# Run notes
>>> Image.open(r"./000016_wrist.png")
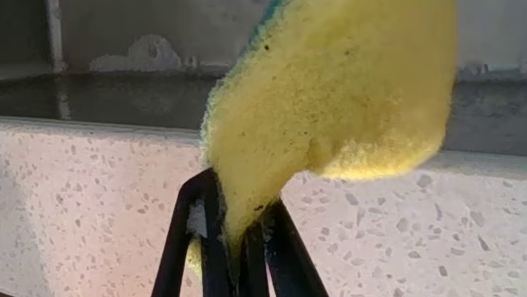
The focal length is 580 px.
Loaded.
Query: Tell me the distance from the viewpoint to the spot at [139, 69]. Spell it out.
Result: Fifty-two centimetres.
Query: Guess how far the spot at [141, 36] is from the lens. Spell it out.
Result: Fifty-one centimetres.
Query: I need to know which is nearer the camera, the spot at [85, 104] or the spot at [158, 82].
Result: The spot at [85, 104].
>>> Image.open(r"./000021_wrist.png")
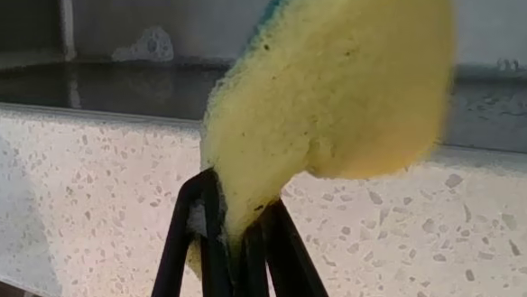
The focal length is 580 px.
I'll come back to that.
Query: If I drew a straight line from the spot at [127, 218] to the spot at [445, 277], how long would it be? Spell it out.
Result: Fourteen centimetres.
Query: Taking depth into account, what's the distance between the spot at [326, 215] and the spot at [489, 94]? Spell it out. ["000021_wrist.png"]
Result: Sixteen centimetres.
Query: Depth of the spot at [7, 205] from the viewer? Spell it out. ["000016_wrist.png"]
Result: Thirty centimetres.
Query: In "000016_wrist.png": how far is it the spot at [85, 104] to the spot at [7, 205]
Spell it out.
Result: Eight centimetres.
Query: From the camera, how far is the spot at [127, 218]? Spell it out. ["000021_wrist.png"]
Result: Twenty-six centimetres.
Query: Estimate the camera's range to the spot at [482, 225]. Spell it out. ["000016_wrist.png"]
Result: Nineteen centimetres.
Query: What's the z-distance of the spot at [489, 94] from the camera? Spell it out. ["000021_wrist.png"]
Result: Thirty-three centimetres.
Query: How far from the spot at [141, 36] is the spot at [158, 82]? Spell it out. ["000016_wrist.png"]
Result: Seven centimetres.
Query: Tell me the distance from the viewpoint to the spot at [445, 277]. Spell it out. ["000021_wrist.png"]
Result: Twenty centimetres.
